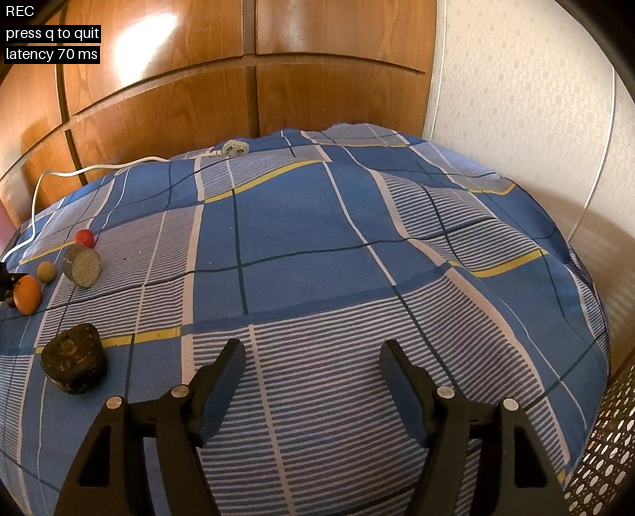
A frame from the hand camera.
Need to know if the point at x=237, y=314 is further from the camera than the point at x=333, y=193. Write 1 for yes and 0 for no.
0

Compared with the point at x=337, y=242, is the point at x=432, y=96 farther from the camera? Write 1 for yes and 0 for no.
1

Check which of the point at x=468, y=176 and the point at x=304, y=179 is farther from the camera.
The point at x=468, y=176

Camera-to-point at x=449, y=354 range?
0.112 metres

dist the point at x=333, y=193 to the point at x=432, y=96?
0.455 metres

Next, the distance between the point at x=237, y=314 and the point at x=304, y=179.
0.140 metres

